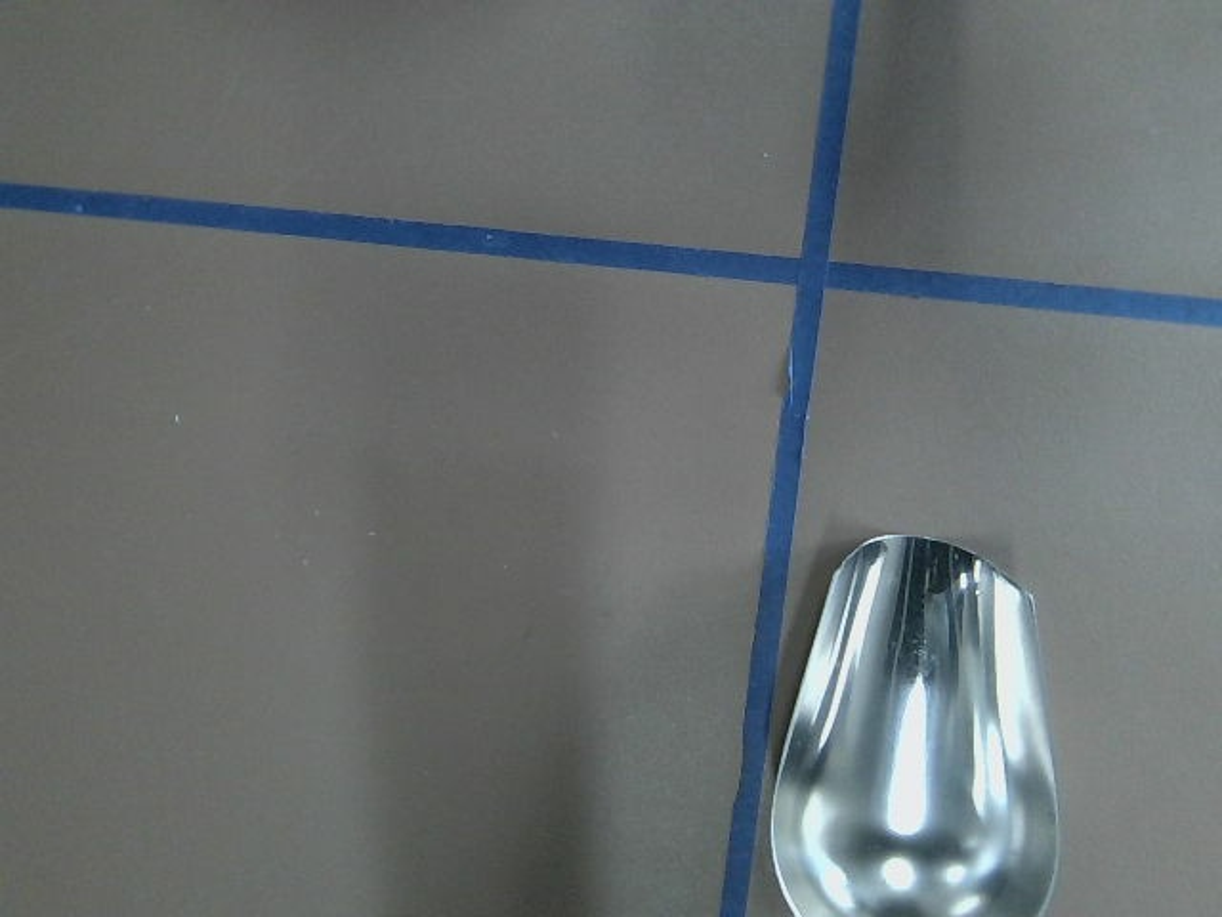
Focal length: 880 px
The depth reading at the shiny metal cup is 320 millimetres.
